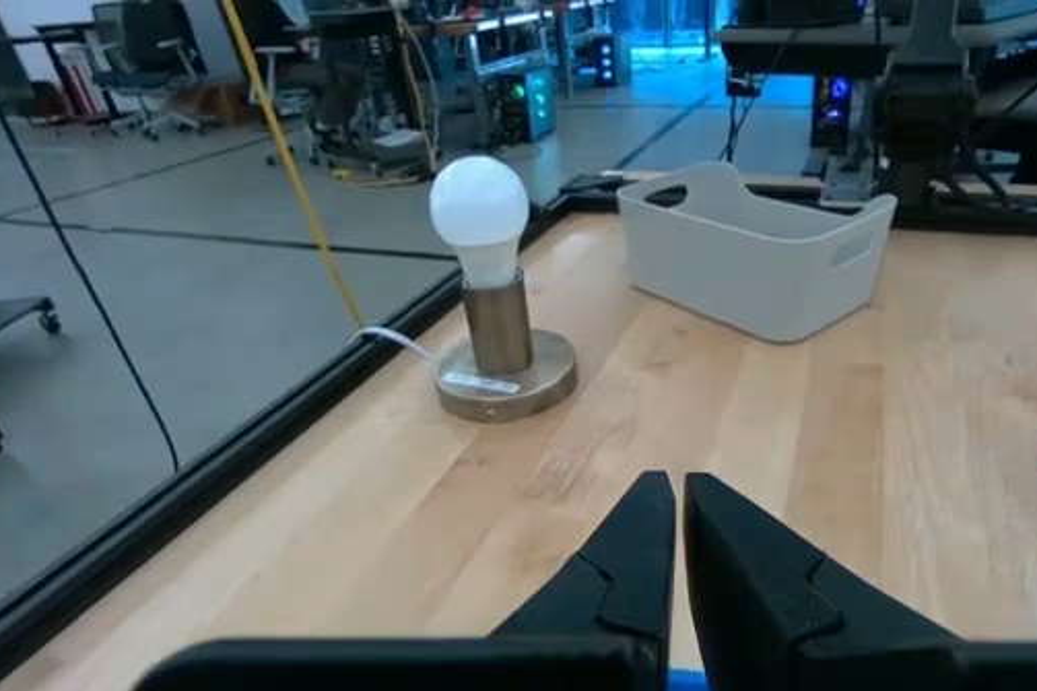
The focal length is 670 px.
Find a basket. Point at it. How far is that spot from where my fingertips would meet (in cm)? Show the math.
Where the fingertips would meet: at (673, 494), depth ≈ 11.0 cm
Basket: at (759, 260), depth ≈ 47.4 cm
Ahead = object depth - fingertip depth = 47.4 - 11.0 = 36.4 cm
Right of the fingertips ≈ 9.5 cm
Down from the fingertips ≈ -10.2 cm
Distance = sqrt(ahead^2 + right^2 + down^2) = sqrt(36.4^2 + 9.5^2 + (-10.2)^2) = 39.0 cm
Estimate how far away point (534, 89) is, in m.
4.325
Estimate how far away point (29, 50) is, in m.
4.703
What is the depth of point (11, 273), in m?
3.076
